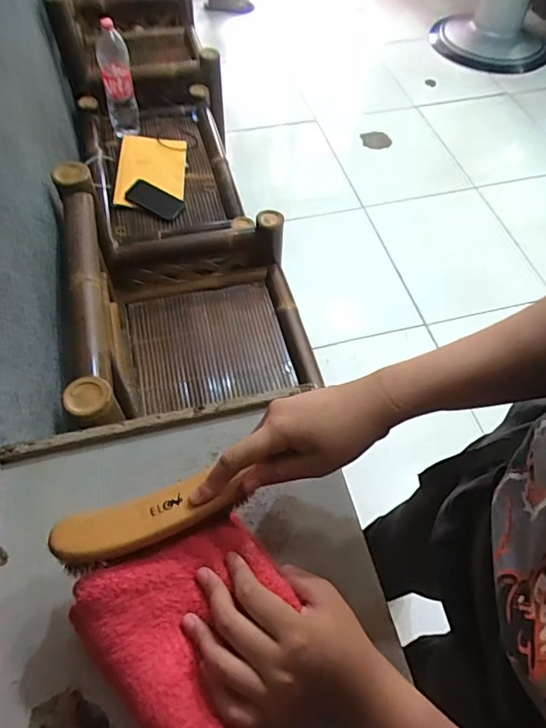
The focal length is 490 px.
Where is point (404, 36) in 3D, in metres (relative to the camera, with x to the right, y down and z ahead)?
(0.582, -1.446, 2.172)

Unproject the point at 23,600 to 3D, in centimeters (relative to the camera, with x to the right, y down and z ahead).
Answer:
(-19.0, 18.0, 37.5)

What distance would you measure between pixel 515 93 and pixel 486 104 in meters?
0.173

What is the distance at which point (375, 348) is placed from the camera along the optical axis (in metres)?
1.566

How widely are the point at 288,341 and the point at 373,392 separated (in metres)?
0.860

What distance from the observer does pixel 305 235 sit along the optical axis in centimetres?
183.2

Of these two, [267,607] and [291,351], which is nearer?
[267,607]

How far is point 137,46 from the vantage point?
1645mm

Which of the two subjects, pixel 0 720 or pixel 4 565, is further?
pixel 4 565

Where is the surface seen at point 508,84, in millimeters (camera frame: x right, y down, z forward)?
(1018, -1208, 2125)

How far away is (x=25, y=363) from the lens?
66.6cm

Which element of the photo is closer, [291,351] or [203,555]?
[203,555]

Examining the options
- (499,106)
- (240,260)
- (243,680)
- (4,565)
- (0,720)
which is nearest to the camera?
(243,680)

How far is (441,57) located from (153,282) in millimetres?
1897

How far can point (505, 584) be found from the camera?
31.4 cm

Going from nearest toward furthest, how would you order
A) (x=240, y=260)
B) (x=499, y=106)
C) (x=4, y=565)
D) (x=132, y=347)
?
(x=4, y=565)
(x=132, y=347)
(x=240, y=260)
(x=499, y=106)

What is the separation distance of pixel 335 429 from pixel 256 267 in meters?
0.977

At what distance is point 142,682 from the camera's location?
1.006 ft

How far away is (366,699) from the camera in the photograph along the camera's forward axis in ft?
1.029

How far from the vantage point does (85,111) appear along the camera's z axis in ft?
4.695

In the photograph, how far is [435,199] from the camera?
1877 mm

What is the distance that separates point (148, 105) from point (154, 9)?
40.0 centimetres

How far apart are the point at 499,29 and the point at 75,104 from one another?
1.861 metres
